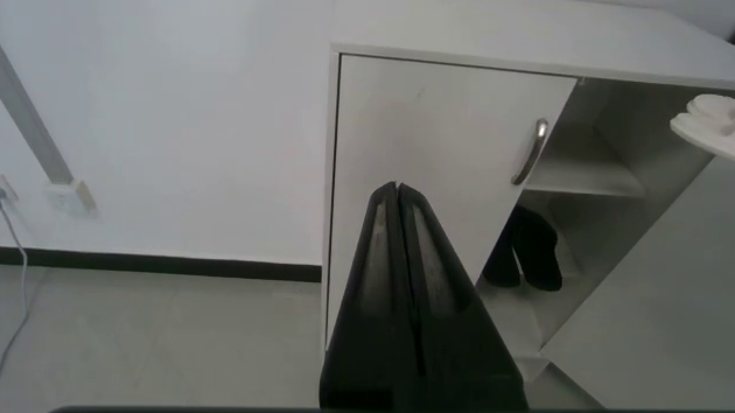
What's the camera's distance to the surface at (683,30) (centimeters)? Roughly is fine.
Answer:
51 cm
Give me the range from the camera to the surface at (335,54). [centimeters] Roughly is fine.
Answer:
34 cm
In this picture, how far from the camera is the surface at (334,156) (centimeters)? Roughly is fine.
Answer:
41 cm
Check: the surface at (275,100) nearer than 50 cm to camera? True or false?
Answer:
false
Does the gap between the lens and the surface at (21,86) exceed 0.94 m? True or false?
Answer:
false
